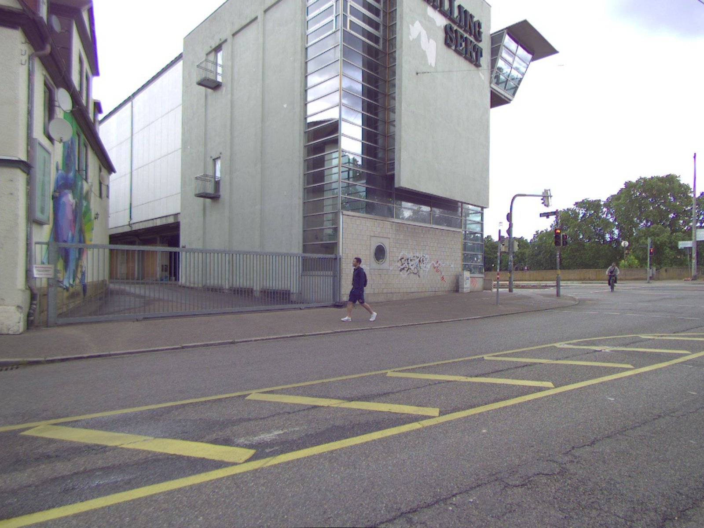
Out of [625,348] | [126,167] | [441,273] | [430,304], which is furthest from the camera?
[126,167]

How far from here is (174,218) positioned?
104 ft

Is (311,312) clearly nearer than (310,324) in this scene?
No

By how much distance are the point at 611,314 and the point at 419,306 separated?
6.00 metres

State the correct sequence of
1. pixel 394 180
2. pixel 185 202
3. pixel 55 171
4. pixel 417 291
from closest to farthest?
pixel 55 171 < pixel 394 180 < pixel 417 291 < pixel 185 202

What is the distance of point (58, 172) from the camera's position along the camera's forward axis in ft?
43.3

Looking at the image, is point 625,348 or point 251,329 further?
point 251,329

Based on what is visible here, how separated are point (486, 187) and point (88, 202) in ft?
65.1

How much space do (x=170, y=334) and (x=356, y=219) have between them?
33.9 feet

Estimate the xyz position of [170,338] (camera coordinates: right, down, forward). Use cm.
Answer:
(-385, 152, 911)

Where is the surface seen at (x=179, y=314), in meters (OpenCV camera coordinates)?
(-5.02, 1.42, 12.47)

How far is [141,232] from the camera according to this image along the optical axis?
41.9 m

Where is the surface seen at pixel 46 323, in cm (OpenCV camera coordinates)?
(-730, 137, 1016)

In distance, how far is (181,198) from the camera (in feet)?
88.9

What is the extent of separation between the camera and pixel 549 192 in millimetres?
31549

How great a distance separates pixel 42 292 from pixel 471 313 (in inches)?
486

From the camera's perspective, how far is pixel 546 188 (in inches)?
1239

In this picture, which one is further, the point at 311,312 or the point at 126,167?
the point at 126,167

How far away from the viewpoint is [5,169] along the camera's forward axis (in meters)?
9.22

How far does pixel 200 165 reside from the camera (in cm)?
2536

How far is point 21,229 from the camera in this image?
31.9ft

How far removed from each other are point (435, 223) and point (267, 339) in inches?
595

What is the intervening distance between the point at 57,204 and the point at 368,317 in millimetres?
10054
